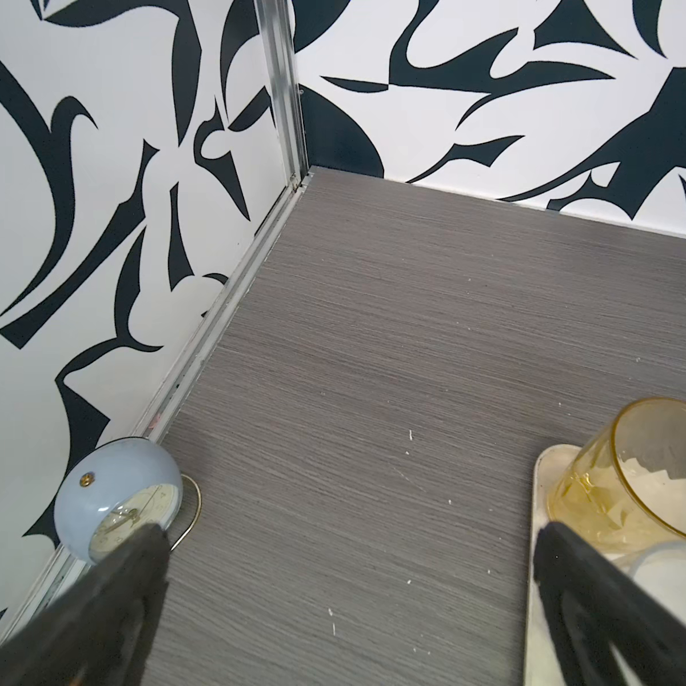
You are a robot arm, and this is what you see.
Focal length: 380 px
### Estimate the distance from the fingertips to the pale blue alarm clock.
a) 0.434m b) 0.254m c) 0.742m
b

